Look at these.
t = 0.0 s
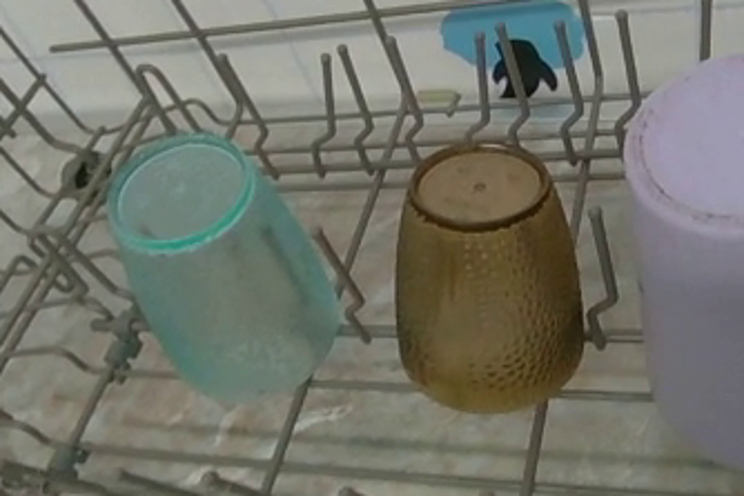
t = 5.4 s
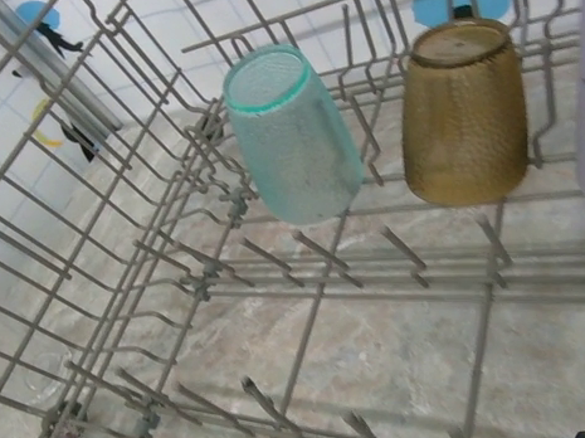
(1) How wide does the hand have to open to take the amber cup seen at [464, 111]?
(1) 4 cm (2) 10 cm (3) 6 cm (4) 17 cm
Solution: (3)
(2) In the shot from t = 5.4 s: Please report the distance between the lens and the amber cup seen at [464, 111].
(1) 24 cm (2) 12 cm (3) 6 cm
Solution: (1)
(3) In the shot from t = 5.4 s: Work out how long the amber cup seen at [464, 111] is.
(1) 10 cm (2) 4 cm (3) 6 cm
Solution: (1)
